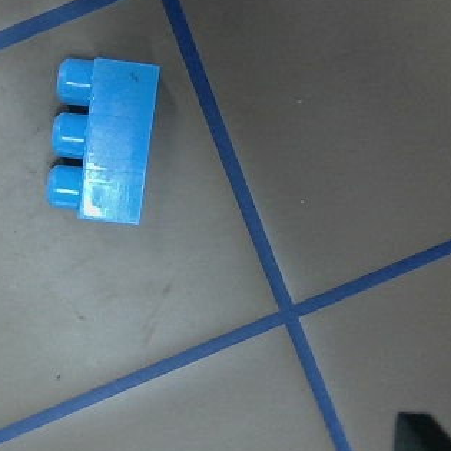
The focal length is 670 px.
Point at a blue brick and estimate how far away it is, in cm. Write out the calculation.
Position in the image: (108, 142)
Endpoints: (89, 219), (111, 58)
Size in the image = √((111 − 89)² + (219 − 58)²) = 162 px
True size ≈ 9.7 cm
Depth = focal length × true size ÷ size in the image = 670 × 9.7 ÷ 162 = 40.1 cm
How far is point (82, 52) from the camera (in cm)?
41.5
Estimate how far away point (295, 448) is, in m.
0.498
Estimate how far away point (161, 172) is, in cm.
43.9
